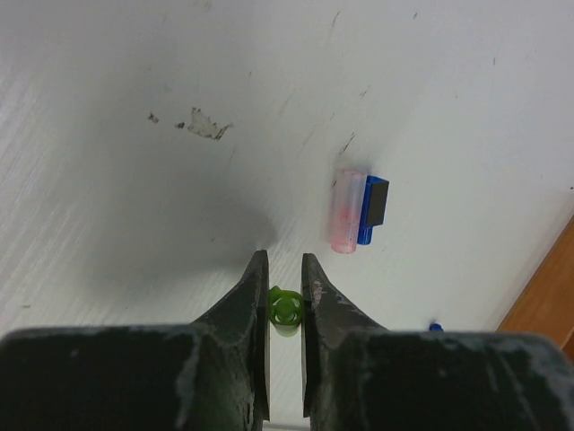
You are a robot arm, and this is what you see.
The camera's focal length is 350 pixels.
* **more remote of the spot at pixel (254, 258) and the spot at pixel (284, 363):** the spot at pixel (284, 363)
* **Distance (the spot at pixel (19, 101), the spot at pixel (284, 363)):** 15.7 cm
* **distance the spot at pixel (300, 303) to the spot at pixel (25, 356):** 9.5 cm
* **camera-to-spot at pixel (182, 182) distance:** 12.1 cm
* **estimated depth of the spot at pixel (300, 303):** 12.1 cm
* **the spot at pixel (19, 101) or the spot at pixel (25, 356) in front:** the spot at pixel (25, 356)
